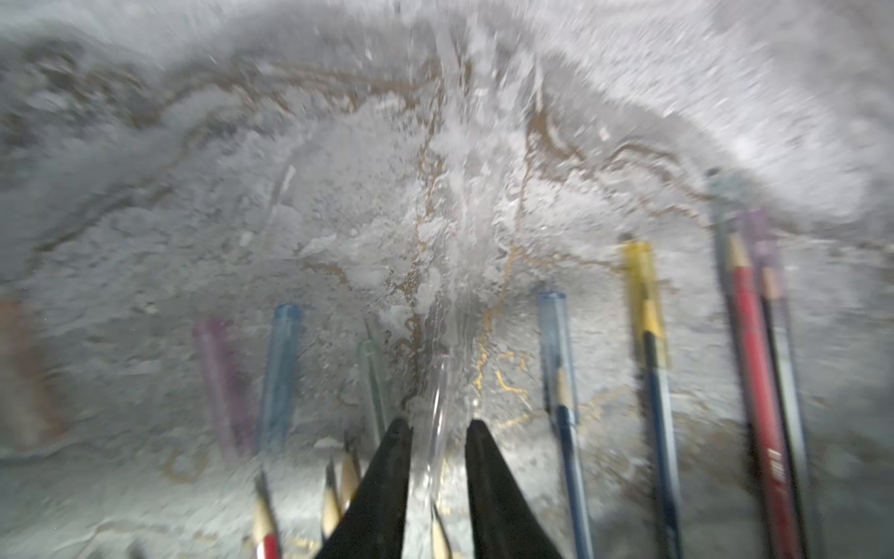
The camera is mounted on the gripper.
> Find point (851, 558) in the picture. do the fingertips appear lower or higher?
higher
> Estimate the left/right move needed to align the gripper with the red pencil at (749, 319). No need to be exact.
13 cm right
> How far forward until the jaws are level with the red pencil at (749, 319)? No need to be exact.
4 cm
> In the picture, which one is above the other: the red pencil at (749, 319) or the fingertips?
the red pencil at (749, 319)
